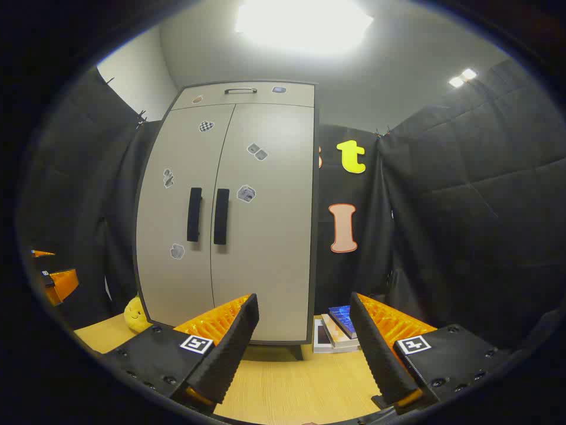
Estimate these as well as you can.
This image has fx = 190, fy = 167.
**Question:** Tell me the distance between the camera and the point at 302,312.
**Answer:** Approximately 42.0 centimeters.

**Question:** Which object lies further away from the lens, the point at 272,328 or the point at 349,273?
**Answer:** The point at 349,273, by depth.

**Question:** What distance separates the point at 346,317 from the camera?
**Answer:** 64.3 centimeters from the camera.

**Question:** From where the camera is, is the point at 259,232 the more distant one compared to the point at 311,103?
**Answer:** no

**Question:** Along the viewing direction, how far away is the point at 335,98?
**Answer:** 122.3 centimeters from the camera.

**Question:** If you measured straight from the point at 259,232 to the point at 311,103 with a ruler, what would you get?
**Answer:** Approximately 48.3 centimeters.

